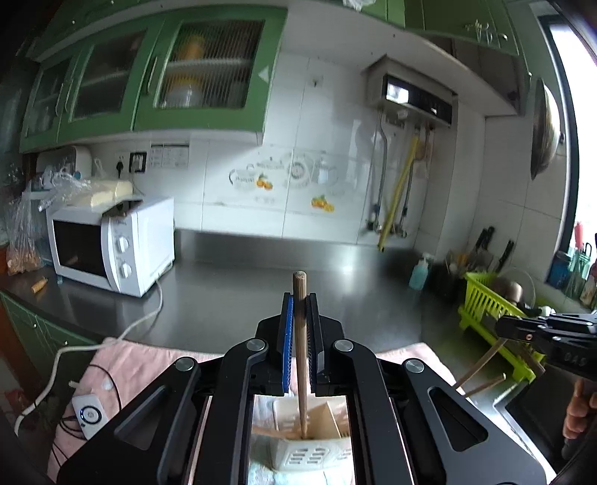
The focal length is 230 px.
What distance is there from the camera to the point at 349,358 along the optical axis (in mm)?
71

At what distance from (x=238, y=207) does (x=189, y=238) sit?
0.794ft

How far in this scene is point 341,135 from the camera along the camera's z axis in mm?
849

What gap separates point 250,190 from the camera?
0.860m

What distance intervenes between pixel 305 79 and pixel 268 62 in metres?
0.373

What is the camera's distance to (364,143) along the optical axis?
2.861 ft

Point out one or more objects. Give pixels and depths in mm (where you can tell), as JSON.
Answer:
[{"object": "wooden chopstick", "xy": [300, 336], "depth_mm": 122}, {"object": "white utensil holder", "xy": [310, 453]}, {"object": "pink cloth", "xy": [112, 373]}, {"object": "white microwave", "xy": [112, 246], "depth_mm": 465}, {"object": "steel counter", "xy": [261, 291], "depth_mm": 733}]

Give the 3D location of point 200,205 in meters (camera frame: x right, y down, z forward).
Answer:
(-0.396, -0.141, 0.840)

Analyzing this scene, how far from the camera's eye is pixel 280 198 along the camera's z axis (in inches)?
35.10

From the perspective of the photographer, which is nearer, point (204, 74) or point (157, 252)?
point (204, 74)

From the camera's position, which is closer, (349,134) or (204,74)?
(204,74)

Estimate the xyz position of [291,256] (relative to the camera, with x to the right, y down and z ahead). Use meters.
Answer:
(-0.040, 0.063, 0.949)

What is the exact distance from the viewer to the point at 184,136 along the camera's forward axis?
0.650 meters

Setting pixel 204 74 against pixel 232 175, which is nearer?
pixel 204 74

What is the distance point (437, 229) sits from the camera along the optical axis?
0.907 metres

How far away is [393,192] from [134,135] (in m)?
1.031

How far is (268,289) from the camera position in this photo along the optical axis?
2.468ft

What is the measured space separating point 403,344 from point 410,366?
0.588 m
